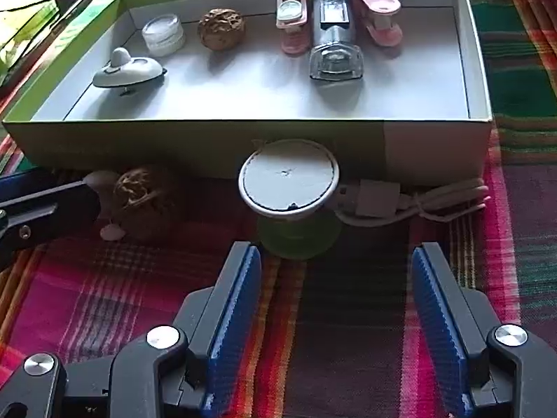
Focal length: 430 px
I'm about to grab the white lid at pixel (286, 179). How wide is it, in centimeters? 3.4 centimeters.
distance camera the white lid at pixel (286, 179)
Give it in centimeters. 14.1 centimeters.
